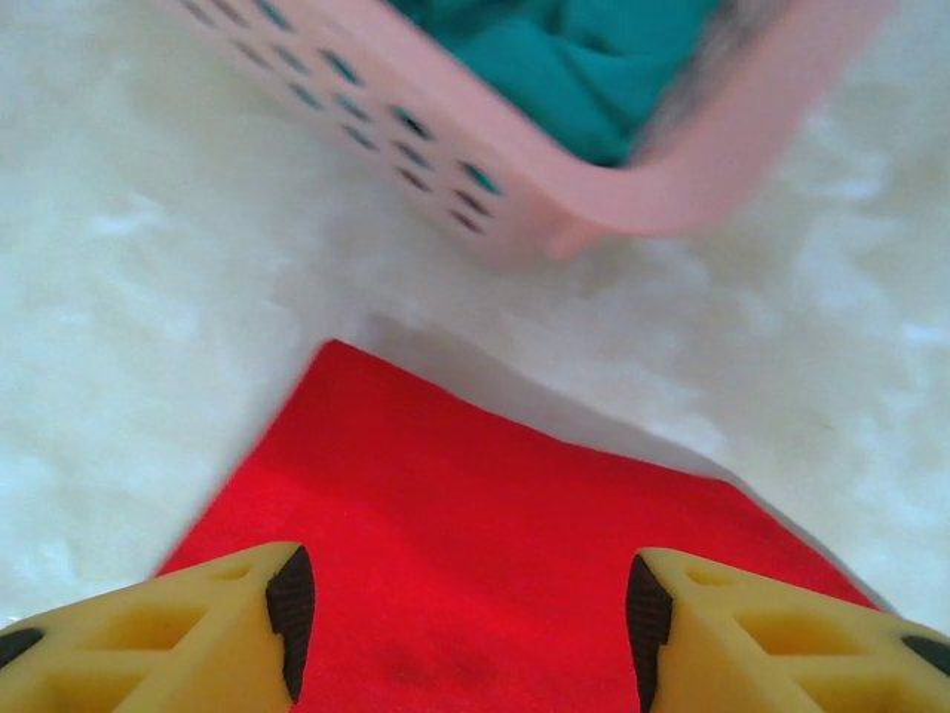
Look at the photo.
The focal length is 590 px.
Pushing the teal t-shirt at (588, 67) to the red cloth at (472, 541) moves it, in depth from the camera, farther
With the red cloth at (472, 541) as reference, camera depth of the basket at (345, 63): closer.
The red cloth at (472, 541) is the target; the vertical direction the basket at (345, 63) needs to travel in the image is down.
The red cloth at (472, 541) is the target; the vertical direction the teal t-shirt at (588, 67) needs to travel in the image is down.
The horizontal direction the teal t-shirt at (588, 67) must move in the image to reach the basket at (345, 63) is left.
